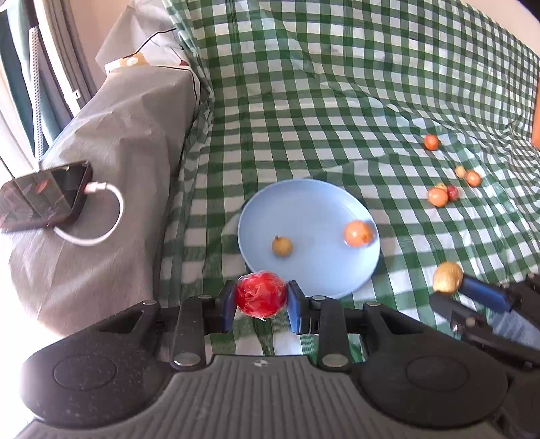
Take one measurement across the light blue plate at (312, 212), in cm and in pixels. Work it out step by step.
Actual size ≈ 20.1 cm
Edge pixels: (245, 205), (375, 266)
Size in the image = √((375 - 245)² + (266 - 205)²) = 144 px
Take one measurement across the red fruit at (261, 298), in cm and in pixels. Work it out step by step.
Actual size ≈ 2.7 cm
Edge pixels: (258, 272), (264, 318)
Size in the image = √((264 - 258)² + (318 - 272)²) = 46 px
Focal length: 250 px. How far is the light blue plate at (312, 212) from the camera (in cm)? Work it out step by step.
Distance from the camera = focal length × actual size / size in the image = 250 × 20.1 / 144 = 34.9 cm
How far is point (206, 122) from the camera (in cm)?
52.6
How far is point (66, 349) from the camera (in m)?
0.049
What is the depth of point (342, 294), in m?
0.285
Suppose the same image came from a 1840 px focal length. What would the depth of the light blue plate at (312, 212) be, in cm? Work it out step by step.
Distance from the camera = focal length × actual size / size in the image = 1840 × 20.1 / 144 = 256.8 cm
